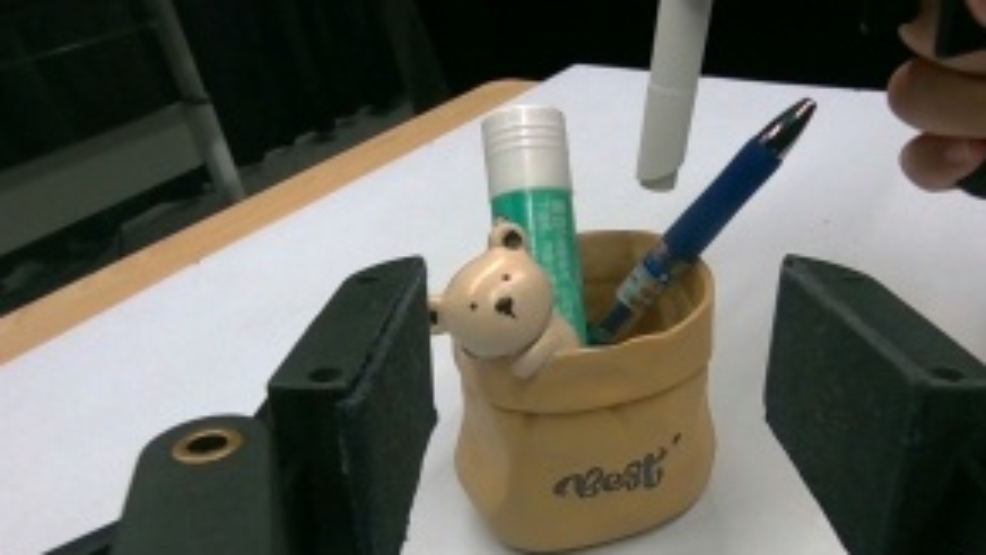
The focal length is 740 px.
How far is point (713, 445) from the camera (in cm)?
23.5
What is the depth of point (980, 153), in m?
0.22
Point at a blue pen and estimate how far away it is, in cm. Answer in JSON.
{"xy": [753, 164], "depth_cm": 19.8}
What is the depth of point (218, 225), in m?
0.51
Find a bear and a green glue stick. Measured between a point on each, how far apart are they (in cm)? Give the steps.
Bear: at (496, 309), depth ≈ 17.8 cm
Green glue stick: at (523, 130), depth ≈ 21.8 cm
Offset across the image ≈ 5.6 cm
Depth offset = 21.8 − 17.8 = 4.0 cm
Total distance = √(offset across the image² + depth offset²) = √(5.6² + 4.0²) = 6.9 cm
